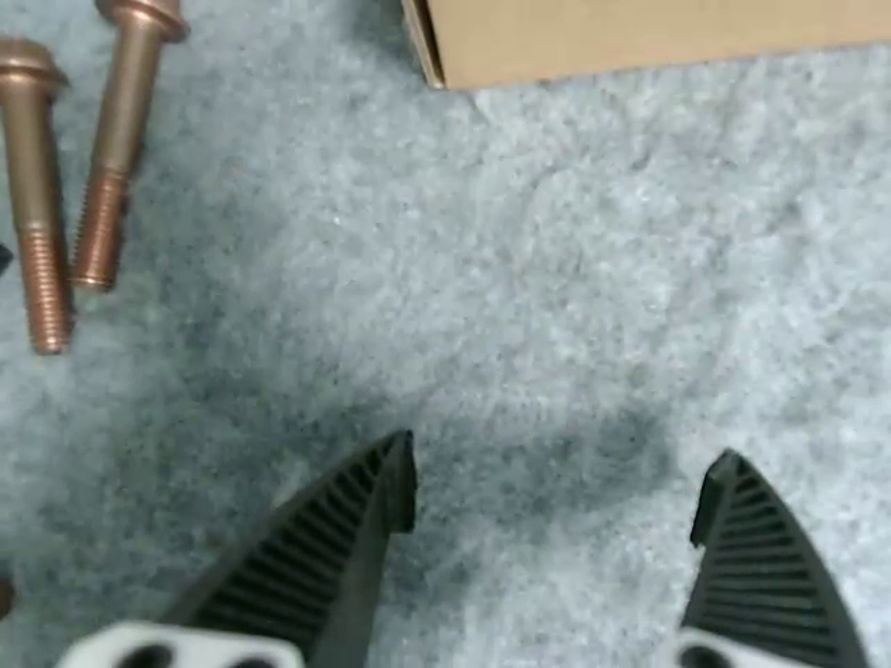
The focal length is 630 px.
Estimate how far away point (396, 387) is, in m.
0.139
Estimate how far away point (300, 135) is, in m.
0.149
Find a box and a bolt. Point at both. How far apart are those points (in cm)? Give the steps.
Box: at (471, 42), depth ≈ 13.0 cm
Bolt: at (32, 80), depth ≈ 14.7 cm
Gap across the image ≈ 10.3 cm
Depth gap = 14.7 - 13.0 = 1.7 cm
Total distance = √(gap across the image² + depth gap²) = √(10.3² + 1.7²) = 10.4 cm
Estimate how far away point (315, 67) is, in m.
0.152
